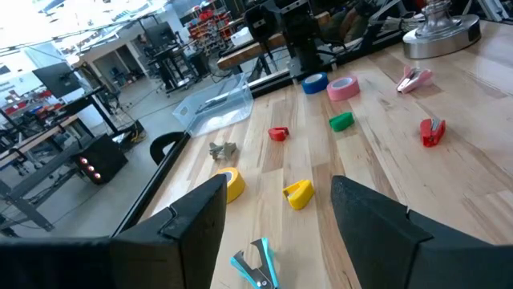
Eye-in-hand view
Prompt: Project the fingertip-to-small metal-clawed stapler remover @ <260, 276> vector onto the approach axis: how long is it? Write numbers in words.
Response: ten centimetres

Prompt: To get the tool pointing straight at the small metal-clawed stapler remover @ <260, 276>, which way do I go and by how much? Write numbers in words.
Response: one centimetre to the left; fifteen centimetres down

